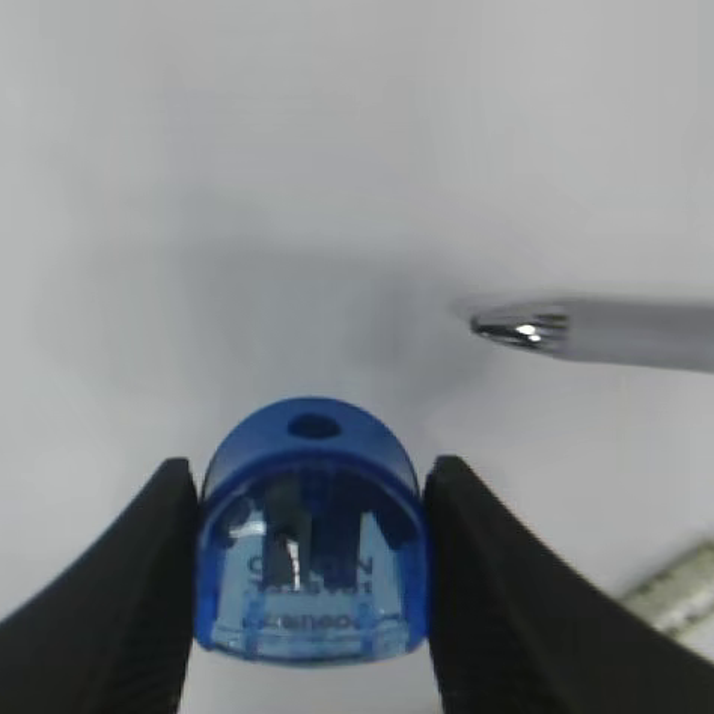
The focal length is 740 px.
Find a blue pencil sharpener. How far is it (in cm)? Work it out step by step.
Pixel: (314, 555)
Opposite edges: (311, 398), (311, 665)
Span in pixels = 665 - 398 = 267 px
True span: about 3.9 cm
Depth = focal length * true span / span in pixels = 740 * 3.9 / 267 = 10.8 cm
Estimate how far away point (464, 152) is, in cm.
12.8
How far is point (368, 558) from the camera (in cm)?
9.9
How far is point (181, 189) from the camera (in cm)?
13.1
